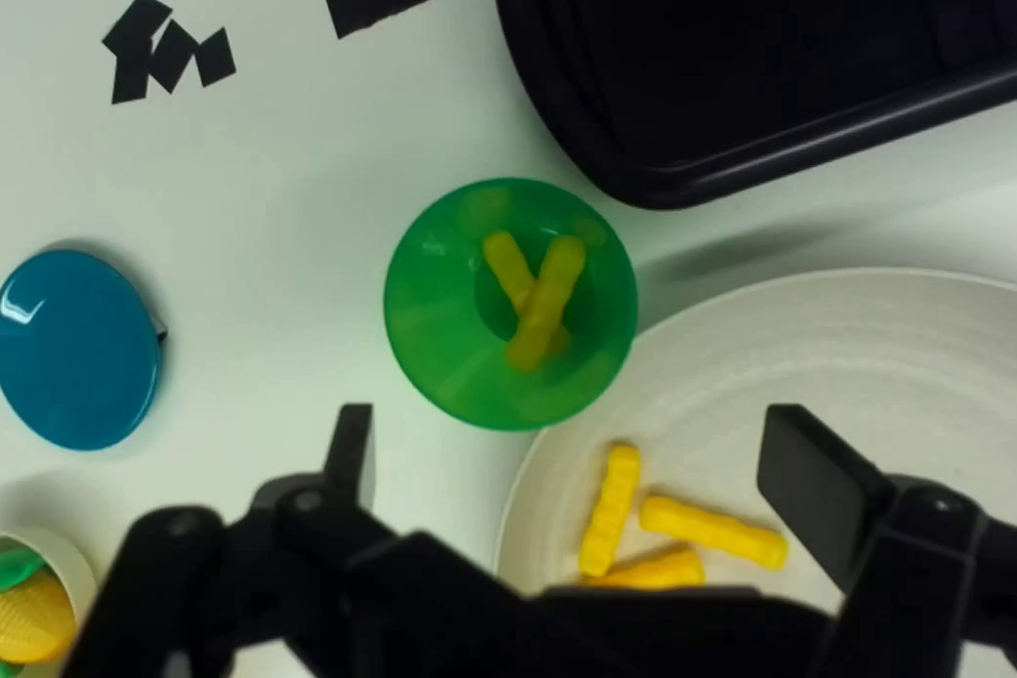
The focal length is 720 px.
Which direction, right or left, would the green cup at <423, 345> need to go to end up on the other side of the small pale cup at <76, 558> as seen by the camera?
left
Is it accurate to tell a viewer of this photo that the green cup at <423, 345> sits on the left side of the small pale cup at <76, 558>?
no
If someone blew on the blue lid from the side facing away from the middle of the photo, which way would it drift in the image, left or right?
right
